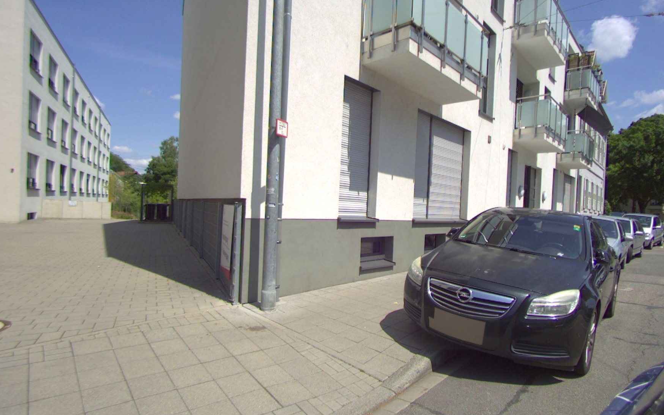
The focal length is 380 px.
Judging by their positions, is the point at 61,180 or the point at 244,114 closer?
the point at 244,114

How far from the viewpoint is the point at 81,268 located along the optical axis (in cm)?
707

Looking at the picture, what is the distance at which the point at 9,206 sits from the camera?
695 inches

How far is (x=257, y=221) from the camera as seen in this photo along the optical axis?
5112mm

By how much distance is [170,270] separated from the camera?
7012 millimetres

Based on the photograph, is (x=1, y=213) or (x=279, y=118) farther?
(x=1, y=213)

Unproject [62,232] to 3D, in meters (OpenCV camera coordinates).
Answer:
(-10.22, 0.93, 14.09)

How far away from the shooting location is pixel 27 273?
6.30 m

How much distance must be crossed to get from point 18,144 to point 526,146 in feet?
73.8

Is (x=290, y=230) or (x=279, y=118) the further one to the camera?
(x=290, y=230)

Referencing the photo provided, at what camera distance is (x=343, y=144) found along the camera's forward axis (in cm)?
668

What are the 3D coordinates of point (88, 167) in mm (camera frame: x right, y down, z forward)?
(-23592, -3739, 35970)

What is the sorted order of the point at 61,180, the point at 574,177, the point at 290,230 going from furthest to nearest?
1. the point at 61,180
2. the point at 574,177
3. the point at 290,230

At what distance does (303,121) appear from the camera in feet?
18.7

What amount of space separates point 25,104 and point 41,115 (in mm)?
2932

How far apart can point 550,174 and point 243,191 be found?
16.0 meters

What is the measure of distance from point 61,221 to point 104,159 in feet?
107

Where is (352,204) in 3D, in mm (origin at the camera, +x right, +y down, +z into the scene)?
(371, -58, 6914)

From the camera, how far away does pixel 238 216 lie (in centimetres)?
493

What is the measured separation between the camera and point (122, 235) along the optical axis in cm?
1401

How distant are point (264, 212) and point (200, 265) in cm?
351

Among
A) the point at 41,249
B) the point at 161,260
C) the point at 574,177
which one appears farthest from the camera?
the point at 574,177

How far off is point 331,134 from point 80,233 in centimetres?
1246
